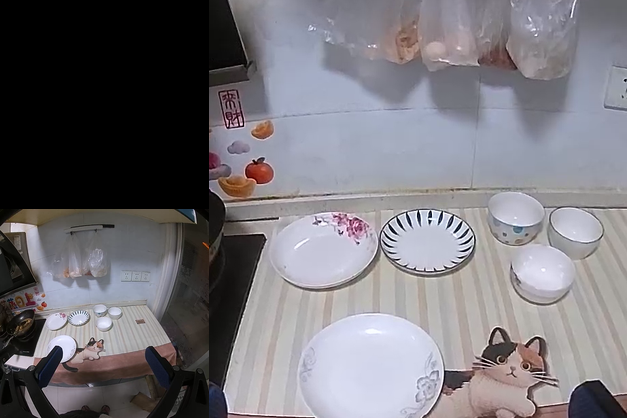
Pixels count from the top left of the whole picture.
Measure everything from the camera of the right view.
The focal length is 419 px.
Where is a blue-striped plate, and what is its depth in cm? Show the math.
Pixel: (428, 240)
Edges: (380, 243), (475, 243)
Apparent size = 475 − 380 = 95 px
True size ≈ 18.1 cm
Depth = focal length × true size / apparent size = 419 × 18.1 / 95 = 79.8 cm
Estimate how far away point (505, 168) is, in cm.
82.8
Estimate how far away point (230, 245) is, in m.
0.813
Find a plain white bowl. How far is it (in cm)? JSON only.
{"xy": [541, 273], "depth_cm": 69.7}
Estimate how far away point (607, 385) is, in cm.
55.9
